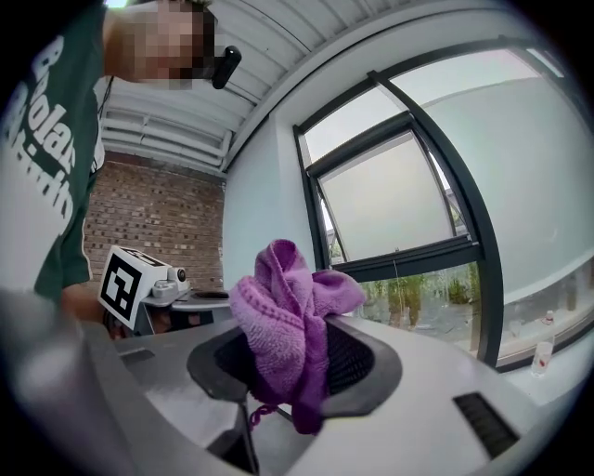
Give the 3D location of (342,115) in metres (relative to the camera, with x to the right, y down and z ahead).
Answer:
(0.413, -1.147, 0.985)

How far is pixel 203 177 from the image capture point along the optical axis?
5.129 feet

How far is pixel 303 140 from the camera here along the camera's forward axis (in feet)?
4.029

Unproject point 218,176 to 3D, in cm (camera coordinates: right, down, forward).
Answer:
(-110.4, -92.7, 171.2)

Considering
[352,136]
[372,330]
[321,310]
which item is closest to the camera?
[372,330]

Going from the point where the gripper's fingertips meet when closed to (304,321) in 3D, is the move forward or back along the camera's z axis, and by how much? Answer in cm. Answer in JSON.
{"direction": "back", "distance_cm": 2.7}

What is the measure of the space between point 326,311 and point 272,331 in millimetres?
41

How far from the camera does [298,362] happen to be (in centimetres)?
6.6

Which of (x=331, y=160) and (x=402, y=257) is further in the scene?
(x=331, y=160)

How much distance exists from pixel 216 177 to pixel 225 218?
70.0cm

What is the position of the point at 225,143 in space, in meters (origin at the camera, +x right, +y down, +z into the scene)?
(-0.871, -1.204, 1.399)

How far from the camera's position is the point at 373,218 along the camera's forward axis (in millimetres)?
911

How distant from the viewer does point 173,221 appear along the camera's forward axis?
1.206 m

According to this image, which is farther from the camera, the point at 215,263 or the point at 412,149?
the point at 215,263

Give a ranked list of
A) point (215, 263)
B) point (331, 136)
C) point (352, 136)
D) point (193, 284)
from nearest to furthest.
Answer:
point (352, 136) < point (331, 136) < point (193, 284) < point (215, 263)

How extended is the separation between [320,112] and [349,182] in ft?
2.892

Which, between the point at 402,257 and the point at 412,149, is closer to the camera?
the point at 402,257

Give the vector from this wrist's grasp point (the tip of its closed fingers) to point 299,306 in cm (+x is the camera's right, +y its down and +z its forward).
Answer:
(0.8, -1.4, -2.5)

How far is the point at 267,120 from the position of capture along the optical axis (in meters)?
1.198

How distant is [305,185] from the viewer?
3.457 feet

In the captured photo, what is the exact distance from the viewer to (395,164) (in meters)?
0.767

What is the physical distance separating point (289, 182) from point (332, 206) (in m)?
0.410

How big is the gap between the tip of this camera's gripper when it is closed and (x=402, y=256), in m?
0.703

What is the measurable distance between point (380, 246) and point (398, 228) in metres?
0.173

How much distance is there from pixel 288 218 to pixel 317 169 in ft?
1.641

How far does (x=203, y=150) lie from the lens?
123.5 centimetres

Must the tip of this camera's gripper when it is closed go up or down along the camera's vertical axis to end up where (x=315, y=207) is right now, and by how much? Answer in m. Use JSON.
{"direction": "up", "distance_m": 0.303}
